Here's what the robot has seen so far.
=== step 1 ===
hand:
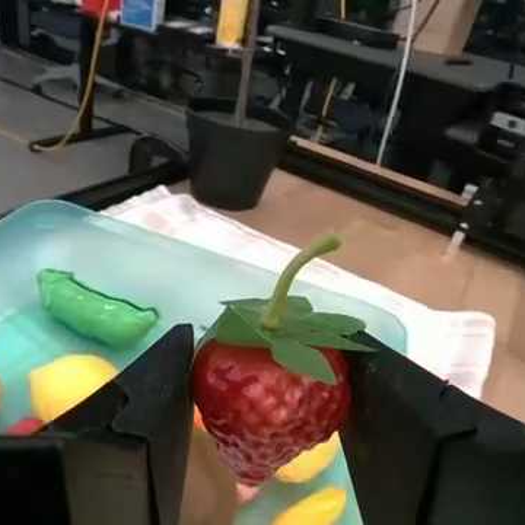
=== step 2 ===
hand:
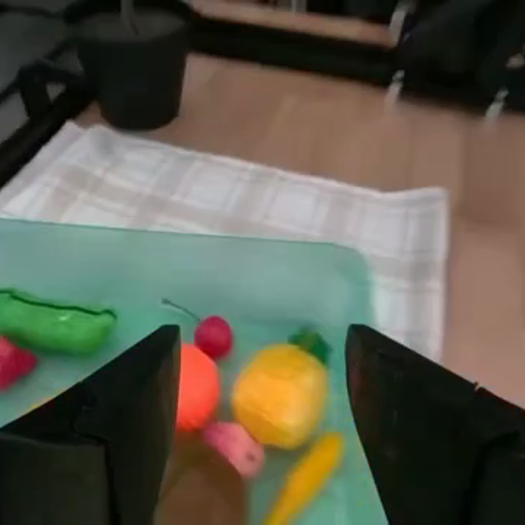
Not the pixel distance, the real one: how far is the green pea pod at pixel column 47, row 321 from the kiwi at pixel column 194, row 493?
Approx. 0.138m

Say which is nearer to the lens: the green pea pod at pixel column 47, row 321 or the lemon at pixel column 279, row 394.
The lemon

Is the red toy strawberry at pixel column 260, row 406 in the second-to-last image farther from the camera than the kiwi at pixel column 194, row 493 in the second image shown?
No

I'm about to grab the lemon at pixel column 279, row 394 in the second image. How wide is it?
Approx. 0.046m

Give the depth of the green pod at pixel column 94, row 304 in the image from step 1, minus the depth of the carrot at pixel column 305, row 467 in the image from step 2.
0.059m

